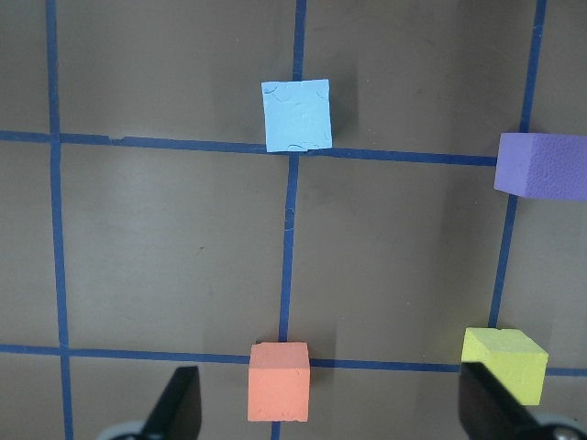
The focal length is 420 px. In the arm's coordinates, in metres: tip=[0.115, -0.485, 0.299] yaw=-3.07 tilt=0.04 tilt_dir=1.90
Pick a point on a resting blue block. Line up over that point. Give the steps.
Resting blue block: pixel (296, 105)
Where the gripper would land: (304, 236)
Error right in the picture ~ -0.008 m
Error up in the picture ~ 0.130 m
Picture right, in the arm's axes = (cos(yaw), sin(yaw)) = (cos(-3.07), sin(-3.07)) = (-0.997, -0.072)
Picture up, in the arm's axes = (-sin(yaw), cos(yaw)) = (0.072, -0.997)
Move = error right * picture right + error up * picture up = -0.008 * (-0.997, -0.072) + 0.130 * (0.072, -0.997) = (0.017, -0.129) m
New position = tip + move = (0.115, -0.485) + (0.017, -0.129) = (0.132, -0.614) m
Distance to move = sqrt(0.017**2 + (-0.129)**2) = 0.130 m
Lined up to begin with (within 0.02 m)? 0.130 >= 0.02, so no
